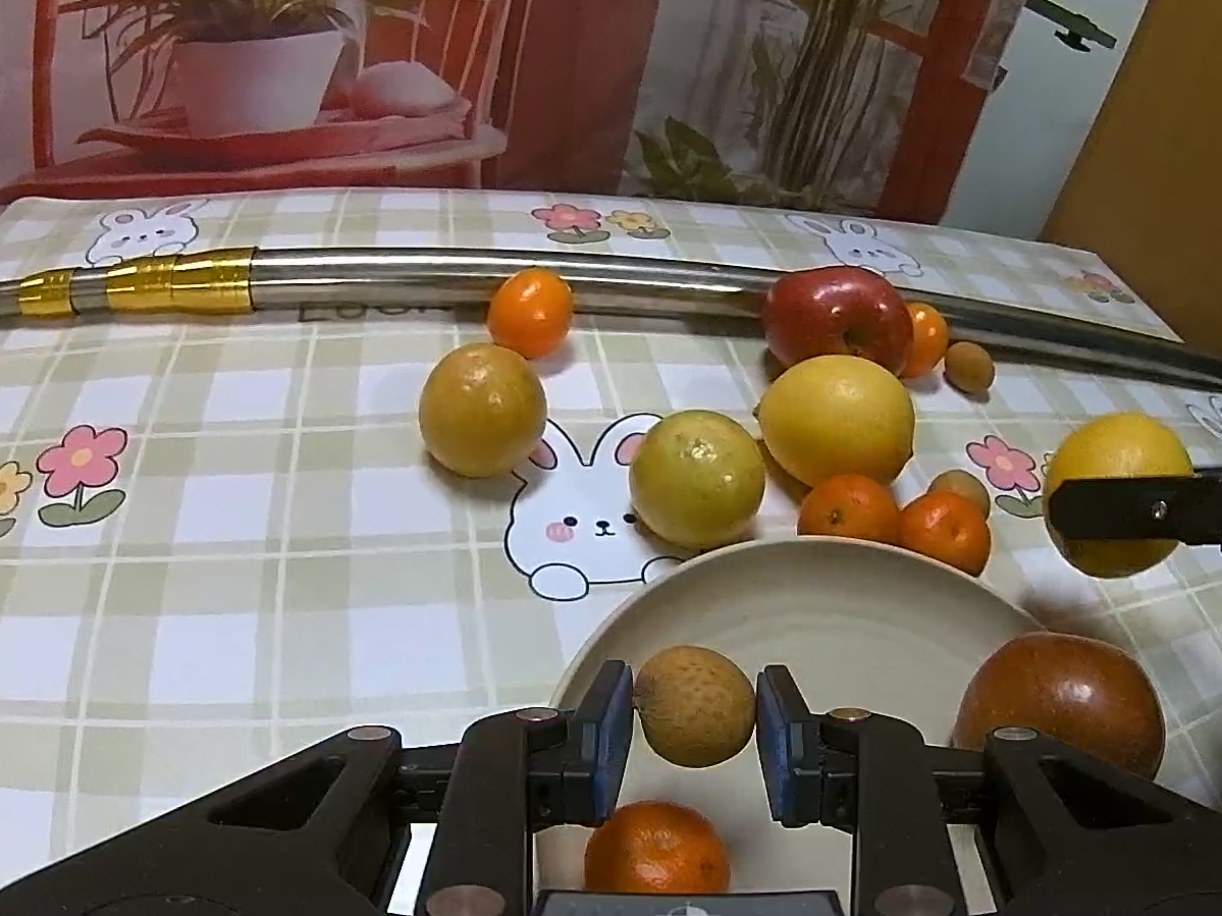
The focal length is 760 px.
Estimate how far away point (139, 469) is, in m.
0.222
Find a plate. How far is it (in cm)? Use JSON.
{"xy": [807, 616], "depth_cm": 23.6}
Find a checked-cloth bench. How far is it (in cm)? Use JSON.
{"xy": [196, 586], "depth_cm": 20.0}
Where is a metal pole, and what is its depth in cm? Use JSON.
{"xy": [433, 274], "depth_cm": 30.6}
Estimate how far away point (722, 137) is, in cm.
63.8
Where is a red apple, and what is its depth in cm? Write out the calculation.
Pixel: (838, 316)
Edge pixels: (763, 314), (911, 320)
Size in pixels = √((911 − 763)² + (320 − 314)²) = 148 px
Actual size ≈ 6.5 cm
Distance from the camera = focal length × actual size / size in pixels = 760 × 6.5 / 148 = 33.4 cm
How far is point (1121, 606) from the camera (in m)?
0.293
